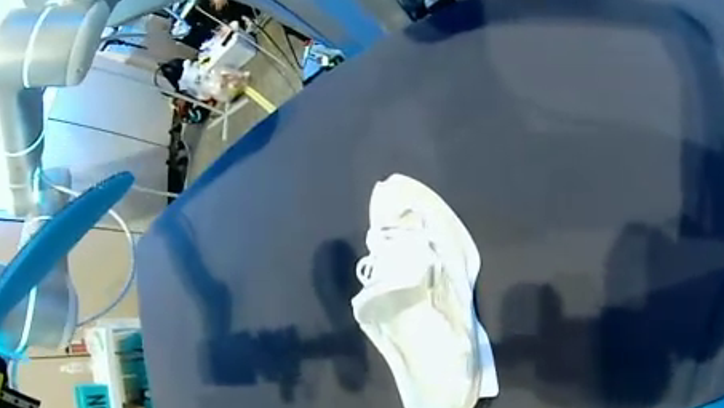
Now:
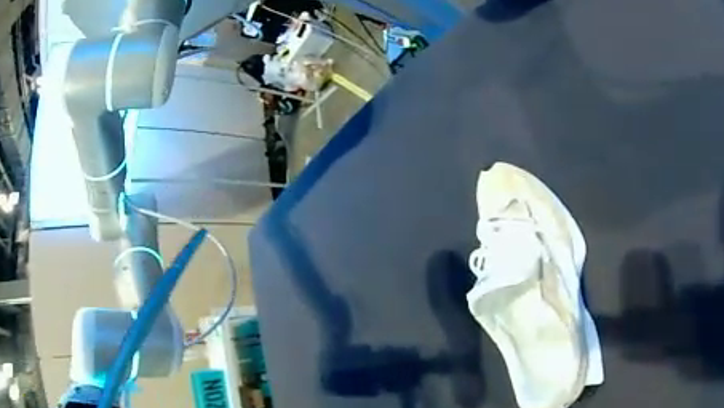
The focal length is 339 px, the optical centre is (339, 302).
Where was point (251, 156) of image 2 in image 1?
[153, 162]
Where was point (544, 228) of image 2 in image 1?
[437, 239]
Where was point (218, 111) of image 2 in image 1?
[129, 111]
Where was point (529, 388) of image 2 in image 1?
[419, 399]
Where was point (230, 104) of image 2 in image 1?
[142, 107]
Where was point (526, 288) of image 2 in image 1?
[415, 300]
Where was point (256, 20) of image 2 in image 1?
[187, 21]
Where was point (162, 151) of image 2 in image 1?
[68, 146]
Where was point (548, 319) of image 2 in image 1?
[438, 330]
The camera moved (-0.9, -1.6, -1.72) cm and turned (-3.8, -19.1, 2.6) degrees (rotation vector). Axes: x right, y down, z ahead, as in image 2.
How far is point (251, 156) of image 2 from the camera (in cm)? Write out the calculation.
Same point in image 1: (153, 162)
Lens distortion: too large to triangulate
Estimated depth ≈ 246.6 cm
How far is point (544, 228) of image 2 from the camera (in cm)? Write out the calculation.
Same point in image 1: (437, 239)
Lens distortion: too large to triangulate
Estimated depth ≈ 30.0 cm
